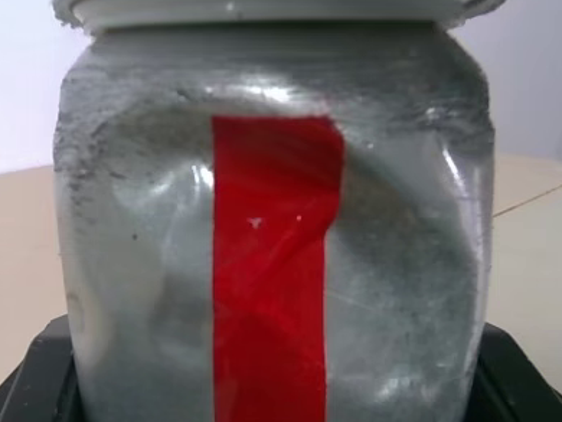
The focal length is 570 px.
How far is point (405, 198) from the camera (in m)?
0.057
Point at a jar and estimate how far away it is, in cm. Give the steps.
Pixel: (273, 331)
Edge pixels: (67, 282), (485, 286)
Size in the image = √((485 − 67)² + (286 − 282)²) = 418 px
True size ≈ 4.6 cm
Depth = focal length × true size / size in the image = 570 × 4.6 / 418 = 6.3 cm
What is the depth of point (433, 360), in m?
0.061
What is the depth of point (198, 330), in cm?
5.9
